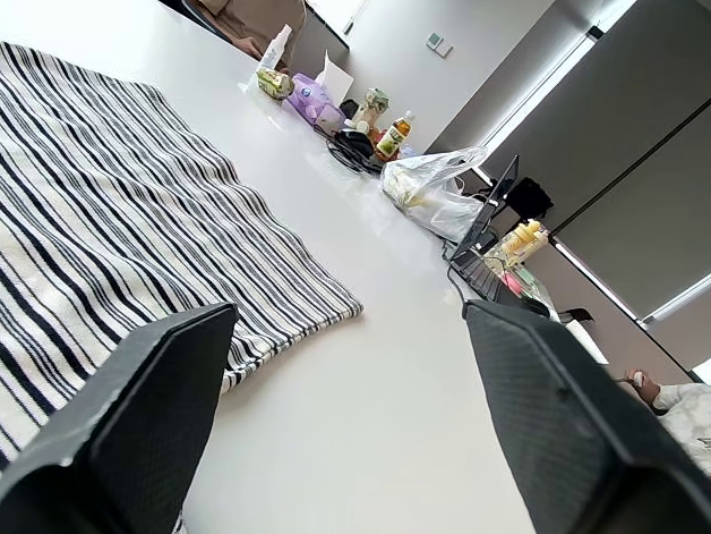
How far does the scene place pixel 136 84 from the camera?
0.354m

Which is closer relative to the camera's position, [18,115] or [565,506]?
[565,506]

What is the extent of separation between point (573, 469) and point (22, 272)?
0.208 metres

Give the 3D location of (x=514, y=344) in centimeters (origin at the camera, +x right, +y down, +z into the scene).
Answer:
(3.4, 1.7, 7.3)

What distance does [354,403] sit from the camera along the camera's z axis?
233mm

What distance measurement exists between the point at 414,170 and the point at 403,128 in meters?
0.297

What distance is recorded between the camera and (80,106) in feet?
0.892

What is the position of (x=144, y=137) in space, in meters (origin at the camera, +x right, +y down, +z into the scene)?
(-0.178, -0.108, 0.298)

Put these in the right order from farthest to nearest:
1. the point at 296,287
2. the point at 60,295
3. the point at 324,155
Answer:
the point at 324,155
the point at 296,287
the point at 60,295

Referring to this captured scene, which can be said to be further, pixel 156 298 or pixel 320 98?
pixel 320 98

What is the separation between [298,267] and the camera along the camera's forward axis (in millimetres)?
311

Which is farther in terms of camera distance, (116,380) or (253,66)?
(253,66)

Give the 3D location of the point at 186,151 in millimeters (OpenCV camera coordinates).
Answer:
(-157, -106, 326)

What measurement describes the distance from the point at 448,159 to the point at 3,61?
70.9 centimetres

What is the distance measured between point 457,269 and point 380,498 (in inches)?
23.49

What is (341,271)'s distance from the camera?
365 millimetres

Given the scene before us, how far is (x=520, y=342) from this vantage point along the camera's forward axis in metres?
0.071

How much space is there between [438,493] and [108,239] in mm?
259

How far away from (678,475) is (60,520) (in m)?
0.085

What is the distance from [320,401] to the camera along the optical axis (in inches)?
8.37

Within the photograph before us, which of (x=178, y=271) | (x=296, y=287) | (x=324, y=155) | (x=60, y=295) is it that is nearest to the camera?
(x=60, y=295)

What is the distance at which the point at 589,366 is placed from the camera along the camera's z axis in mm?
61

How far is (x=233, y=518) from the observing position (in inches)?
5.33
